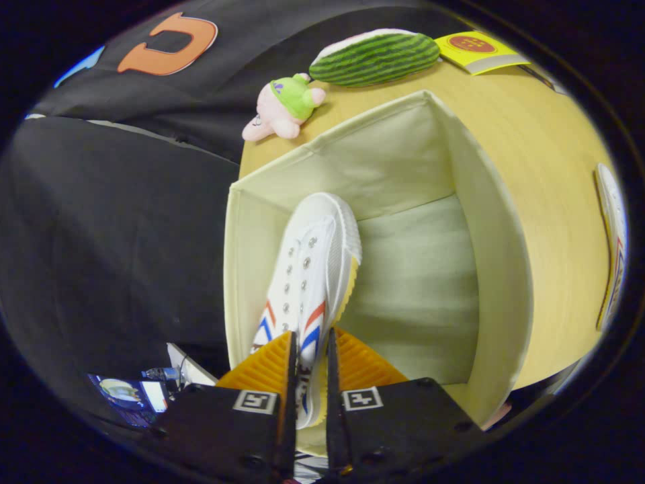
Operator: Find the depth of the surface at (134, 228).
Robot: ~57.3cm
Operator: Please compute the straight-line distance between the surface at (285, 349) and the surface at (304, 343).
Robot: ~1.4cm
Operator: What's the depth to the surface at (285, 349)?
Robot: ~11.3cm
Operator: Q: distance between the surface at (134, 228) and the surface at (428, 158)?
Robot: ~88.9cm
